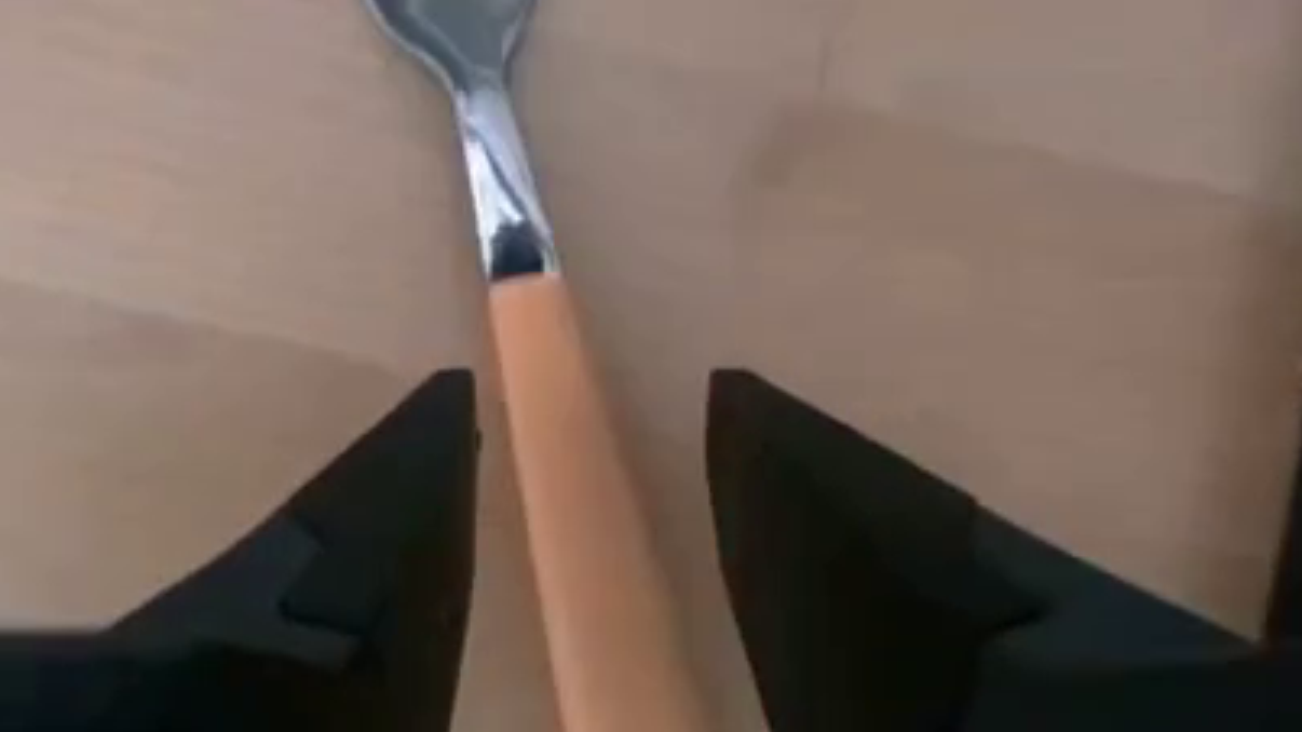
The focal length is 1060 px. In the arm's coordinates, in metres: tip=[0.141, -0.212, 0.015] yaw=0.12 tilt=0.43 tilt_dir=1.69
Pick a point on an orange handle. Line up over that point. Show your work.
Orange handle: pixel (581, 523)
Going straight down, the gripper lands at: (589, 425)
Gap right in the picture ≈ -0.001 m
Gap up in the picture ≈ -0.011 m
Picture right, in the arm's axes = (cos(yaw), sin(yaw)) = (cos(0.12), sin(0.12)) = (0.993, 0.120)
Picture up, in the arm's axes = (-sin(yaw), cos(yaw)) = (-0.120, 0.993)
Move = gap right × picture right + gap up × picture up = -0.001 × (0.993, 0.120) + (-0.011) × (-0.120, 0.993) = (0.000, -0.011) m
Goal = tip + move = (0.141, -0.212) + (0.000, -0.011) = (0.141, -0.223) m
Length of the move = √(0.000² + (-0.011)²) = 0.011 m
Lined up before moving (within 0.02 m)? 0.011 < 0.02, so yes
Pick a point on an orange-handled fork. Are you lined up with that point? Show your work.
Orange-handled fork: pixel (510, 260)
Going straight down, the gripper lands at: (589, 425)
Gap right in the picture ≈ -0.010 m
Gap up in the picture ≈ 0.020 m
Picture right, in the arm's axes = (cos(yaw), sin(yaw)) = (cos(0.12), sin(0.12)) = (0.993, 0.120)
Picture up, in the arm's axes = (-sin(yaw), cos(yaw)) = (-0.120, 0.993)
Move = gap right × picture right + gap up × picture up = -0.010 × (0.993, 0.120) + 0.020 × (-0.120, 0.993) = (-0.012, 0.019) m
Goal = tip + move = (0.141, -0.212) + (-0.012, 0.019) = (0.129, -0.193) m
Length of the move = √((-0.012)² + 0.019²) = 0.022 m
Lined up (within 0.02 m)? 0.022 ≥ 0.02, so no
